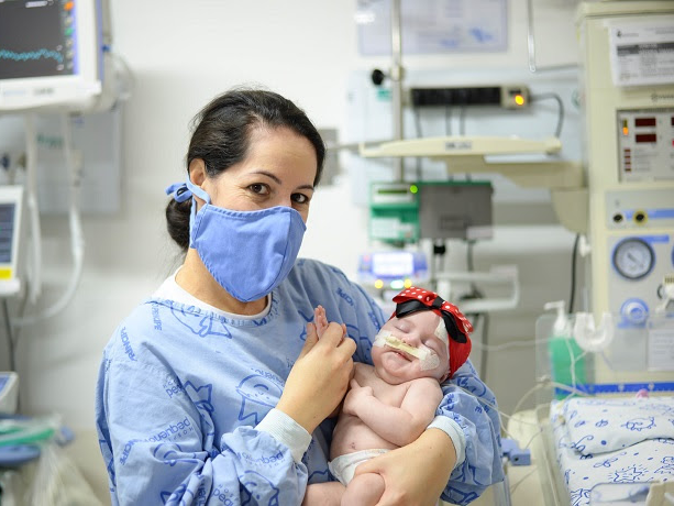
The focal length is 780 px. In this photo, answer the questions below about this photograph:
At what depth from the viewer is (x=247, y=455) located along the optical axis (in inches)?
45.8

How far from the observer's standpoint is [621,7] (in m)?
2.38

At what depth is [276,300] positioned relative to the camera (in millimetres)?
1456

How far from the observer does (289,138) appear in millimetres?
1348

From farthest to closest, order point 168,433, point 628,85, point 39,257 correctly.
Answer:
point 39,257, point 628,85, point 168,433

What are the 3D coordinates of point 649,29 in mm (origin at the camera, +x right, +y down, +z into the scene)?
(935, -670, 2354)

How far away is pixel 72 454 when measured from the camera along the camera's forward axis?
2863 mm

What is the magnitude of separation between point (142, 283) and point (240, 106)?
6.18 ft

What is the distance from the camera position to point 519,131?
2.98 meters

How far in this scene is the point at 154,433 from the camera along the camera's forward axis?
3.82 ft

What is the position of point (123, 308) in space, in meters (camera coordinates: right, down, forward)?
(-0.86, 0.22, 3.14)

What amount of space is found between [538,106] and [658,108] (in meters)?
0.63

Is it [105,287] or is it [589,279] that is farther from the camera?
[105,287]

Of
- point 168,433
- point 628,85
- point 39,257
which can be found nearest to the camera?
point 168,433

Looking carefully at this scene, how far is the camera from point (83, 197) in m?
3.09

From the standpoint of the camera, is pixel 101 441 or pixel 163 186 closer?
pixel 101 441

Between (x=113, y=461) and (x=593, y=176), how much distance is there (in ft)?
5.60

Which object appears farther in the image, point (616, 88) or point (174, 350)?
point (616, 88)

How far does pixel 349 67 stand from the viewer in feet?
10.0

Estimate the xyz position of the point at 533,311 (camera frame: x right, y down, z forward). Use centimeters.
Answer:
(75, 22, 300)

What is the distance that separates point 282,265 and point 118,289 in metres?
1.97

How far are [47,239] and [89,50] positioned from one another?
917 millimetres

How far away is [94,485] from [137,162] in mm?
1239
